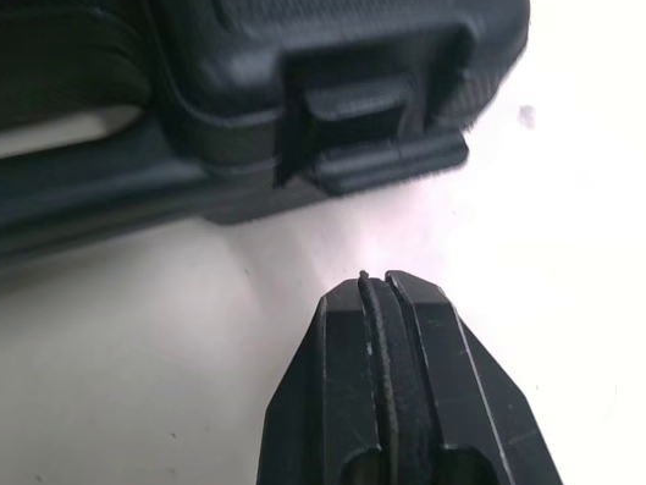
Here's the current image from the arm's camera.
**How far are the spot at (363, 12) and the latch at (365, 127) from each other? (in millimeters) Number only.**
17

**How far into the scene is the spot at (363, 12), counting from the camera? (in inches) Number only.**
2.7

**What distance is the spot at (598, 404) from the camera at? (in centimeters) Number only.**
12.2

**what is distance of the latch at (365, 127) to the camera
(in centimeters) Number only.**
7.8

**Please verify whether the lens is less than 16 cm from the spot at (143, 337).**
Yep

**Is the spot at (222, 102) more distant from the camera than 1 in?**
Yep

